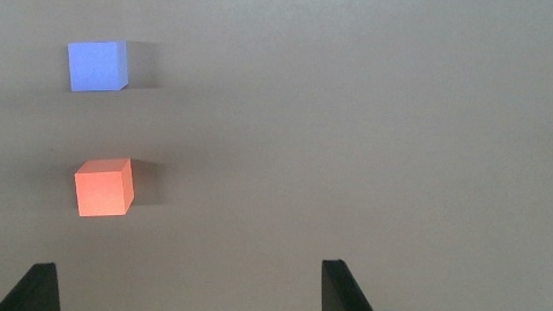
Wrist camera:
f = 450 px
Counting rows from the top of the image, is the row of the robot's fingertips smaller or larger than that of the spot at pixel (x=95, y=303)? Smaller
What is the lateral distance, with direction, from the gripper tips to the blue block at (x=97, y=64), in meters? Left: 0.137 meters
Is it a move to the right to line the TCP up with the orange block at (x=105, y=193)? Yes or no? No
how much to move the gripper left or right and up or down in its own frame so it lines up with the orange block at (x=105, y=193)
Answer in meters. Left: 0.135 meters, down: 0.103 meters
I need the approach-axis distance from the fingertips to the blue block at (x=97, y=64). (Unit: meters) 0.401 meters
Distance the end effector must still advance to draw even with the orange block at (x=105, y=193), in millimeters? 412 millimeters
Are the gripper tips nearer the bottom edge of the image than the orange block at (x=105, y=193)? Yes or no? Yes
